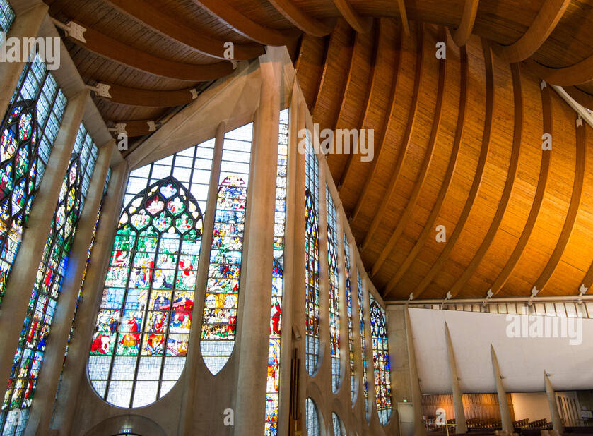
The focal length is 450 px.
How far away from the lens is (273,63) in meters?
14.2

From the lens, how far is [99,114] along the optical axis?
11.8 metres

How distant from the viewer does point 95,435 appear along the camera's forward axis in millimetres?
11639

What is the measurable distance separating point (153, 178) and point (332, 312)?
863cm

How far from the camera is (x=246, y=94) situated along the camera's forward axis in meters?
14.5

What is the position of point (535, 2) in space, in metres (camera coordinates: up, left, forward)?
(4.42, -4.90, 8.53)

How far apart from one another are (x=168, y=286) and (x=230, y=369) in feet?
9.05

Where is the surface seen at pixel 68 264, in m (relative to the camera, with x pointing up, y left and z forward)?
(-1.11, 5.59, 11.96)

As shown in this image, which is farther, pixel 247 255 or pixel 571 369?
pixel 571 369

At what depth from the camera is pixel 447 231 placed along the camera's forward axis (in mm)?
20408

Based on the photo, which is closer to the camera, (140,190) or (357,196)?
(140,190)

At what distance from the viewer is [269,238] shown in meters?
12.3

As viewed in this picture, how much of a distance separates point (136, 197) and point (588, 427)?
22062 millimetres

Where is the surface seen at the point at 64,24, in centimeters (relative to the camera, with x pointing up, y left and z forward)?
(382, 450, 896)

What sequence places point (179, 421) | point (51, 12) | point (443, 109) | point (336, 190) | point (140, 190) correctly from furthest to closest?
point (336, 190) > point (443, 109) > point (140, 190) > point (179, 421) > point (51, 12)

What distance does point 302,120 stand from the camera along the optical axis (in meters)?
15.9

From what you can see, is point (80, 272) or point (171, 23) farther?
point (80, 272)

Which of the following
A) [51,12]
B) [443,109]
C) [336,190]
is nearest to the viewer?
[51,12]

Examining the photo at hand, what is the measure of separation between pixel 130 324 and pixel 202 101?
6.61m

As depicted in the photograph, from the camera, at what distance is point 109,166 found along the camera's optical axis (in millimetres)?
13698

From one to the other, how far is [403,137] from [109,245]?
11460mm

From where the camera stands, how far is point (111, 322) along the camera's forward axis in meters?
12.4

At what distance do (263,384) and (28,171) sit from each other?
6797 millimetres
